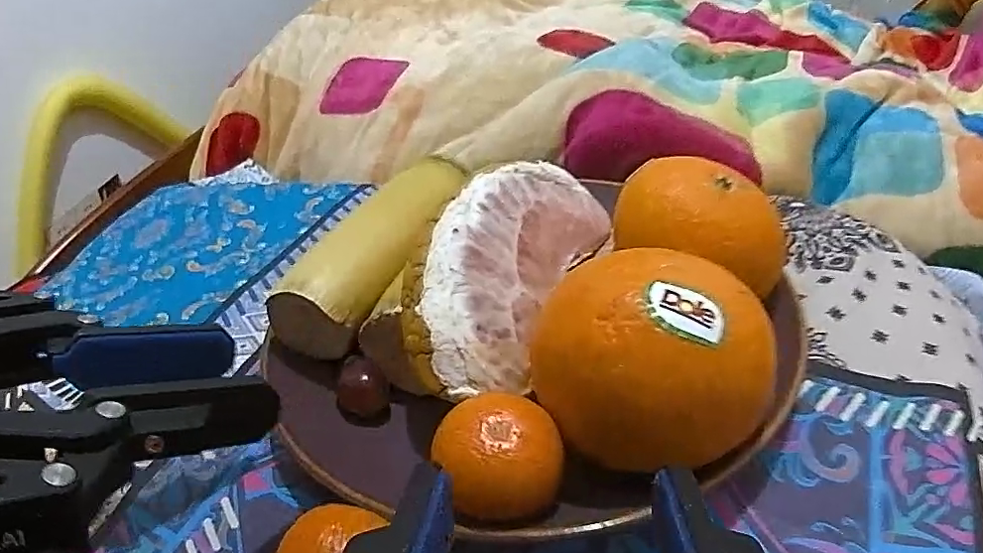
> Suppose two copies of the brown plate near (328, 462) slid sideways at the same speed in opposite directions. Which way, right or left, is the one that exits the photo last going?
right
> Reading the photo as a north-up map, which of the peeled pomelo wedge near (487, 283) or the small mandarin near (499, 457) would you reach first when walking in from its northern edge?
the peeled pomelo wedge
